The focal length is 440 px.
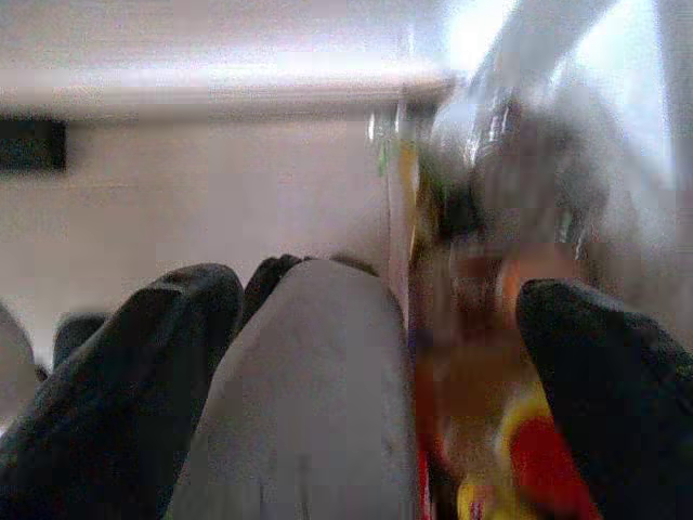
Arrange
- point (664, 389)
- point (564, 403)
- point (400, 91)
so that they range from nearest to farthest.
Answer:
point (664, 389), point (564, 403), point (400, 91)

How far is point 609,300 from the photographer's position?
80 millimetres

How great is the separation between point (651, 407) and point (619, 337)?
0.011 meters

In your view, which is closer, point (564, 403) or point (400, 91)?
point (564, 403)

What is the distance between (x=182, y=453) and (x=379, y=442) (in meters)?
0.047

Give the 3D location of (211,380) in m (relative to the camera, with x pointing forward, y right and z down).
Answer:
(0.089, -0.027, 0.026)

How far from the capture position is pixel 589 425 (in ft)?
0.247

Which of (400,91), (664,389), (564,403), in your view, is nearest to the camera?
(664,389)

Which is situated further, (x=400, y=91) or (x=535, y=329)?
(x=400, y=91)

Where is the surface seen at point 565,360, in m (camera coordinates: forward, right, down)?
(0.083, 0.041, 0.020)

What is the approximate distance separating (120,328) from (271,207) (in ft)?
1.727

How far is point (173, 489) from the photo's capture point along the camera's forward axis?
0.071 metres

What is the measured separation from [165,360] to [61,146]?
62.6 cm

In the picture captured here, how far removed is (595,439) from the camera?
0.240 feet

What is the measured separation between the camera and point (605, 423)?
0.071 m

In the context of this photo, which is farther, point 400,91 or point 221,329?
point 400,91

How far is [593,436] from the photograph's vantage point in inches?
2.91

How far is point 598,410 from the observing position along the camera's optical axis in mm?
73

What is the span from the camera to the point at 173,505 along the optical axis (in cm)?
7.3

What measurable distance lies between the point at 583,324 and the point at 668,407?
0.75 inches

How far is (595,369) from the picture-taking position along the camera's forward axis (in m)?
0.074

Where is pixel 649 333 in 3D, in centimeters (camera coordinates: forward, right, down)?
(6.9, 4.7, 1.2)

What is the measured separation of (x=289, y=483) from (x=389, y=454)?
0.081 ft
